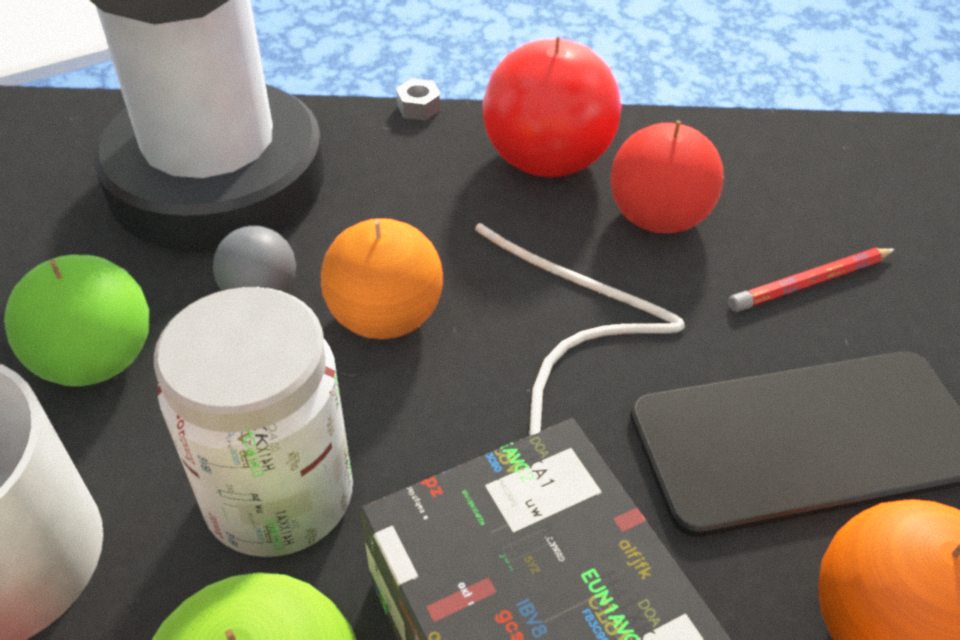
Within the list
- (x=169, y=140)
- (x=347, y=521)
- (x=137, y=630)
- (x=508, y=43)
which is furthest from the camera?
(x=508, y=43)

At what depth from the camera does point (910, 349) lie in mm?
490

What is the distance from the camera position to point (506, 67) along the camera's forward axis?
21.27 inches

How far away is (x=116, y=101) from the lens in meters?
0.626

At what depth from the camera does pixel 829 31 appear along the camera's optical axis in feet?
7.297

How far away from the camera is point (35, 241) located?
53.3 cm

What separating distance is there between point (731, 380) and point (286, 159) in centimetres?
27.6

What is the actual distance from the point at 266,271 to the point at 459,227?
0.413ft

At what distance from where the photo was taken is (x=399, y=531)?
34.1 cm

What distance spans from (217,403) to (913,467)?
31.5 centimetres

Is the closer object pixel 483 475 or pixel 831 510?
pixel 483 475

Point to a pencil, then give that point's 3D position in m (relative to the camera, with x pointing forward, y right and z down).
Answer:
(806, 279), at (0.512, 0.181, -0.022)

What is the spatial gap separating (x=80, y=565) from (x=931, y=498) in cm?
37.9

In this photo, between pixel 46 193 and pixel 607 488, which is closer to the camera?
pixel 607 488

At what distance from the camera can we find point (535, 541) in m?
0.339

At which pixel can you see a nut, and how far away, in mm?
[418, 99], 611 mm

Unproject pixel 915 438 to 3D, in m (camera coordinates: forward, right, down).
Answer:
(0.441, 0.208, 0.057)

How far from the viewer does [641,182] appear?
20.09 inches

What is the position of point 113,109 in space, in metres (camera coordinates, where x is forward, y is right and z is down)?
(0.620, -0.246, -0.141)
